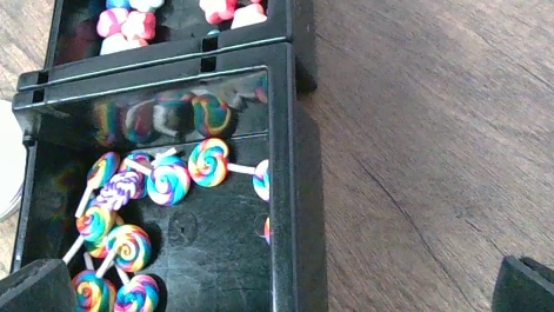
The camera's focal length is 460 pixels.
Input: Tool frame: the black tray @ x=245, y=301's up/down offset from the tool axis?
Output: Down: 107 mm
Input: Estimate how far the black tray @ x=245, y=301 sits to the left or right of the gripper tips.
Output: Left: 18 mm
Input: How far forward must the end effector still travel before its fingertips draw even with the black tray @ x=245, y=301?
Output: 96 mm
